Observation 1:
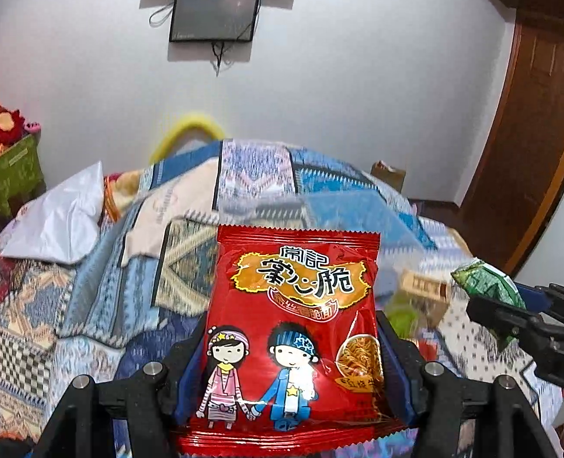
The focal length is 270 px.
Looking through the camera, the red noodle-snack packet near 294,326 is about 9.4 cm away.
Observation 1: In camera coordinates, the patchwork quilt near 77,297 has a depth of 29.6 cm.
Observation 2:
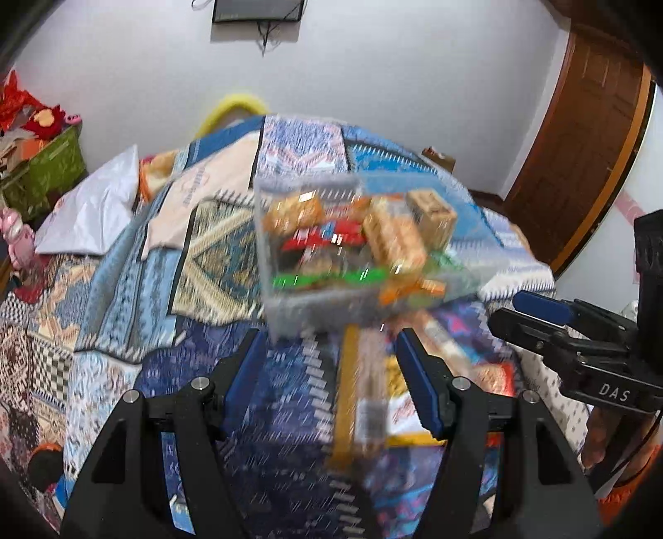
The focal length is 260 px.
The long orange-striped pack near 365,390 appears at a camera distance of 16.1 cm.
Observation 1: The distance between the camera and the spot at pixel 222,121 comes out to 129.8 cm.
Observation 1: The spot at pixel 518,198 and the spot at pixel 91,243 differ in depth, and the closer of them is the spot at pixel 91,243.
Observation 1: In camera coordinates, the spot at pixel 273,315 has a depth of 9.7 cm.
